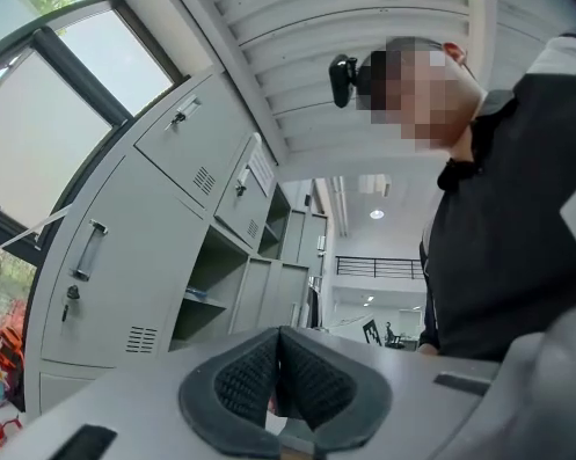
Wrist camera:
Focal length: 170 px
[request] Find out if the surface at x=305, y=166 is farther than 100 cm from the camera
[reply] yes
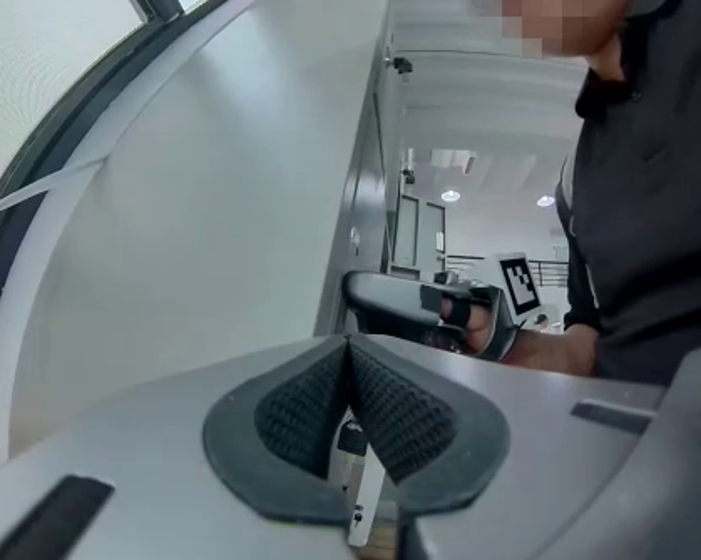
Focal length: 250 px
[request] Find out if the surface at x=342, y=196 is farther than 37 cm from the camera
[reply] no
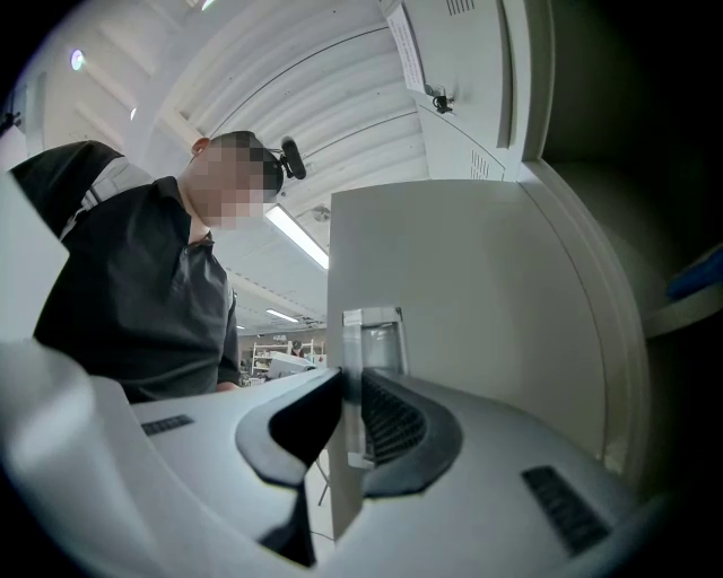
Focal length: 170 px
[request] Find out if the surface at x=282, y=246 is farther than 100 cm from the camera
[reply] yes
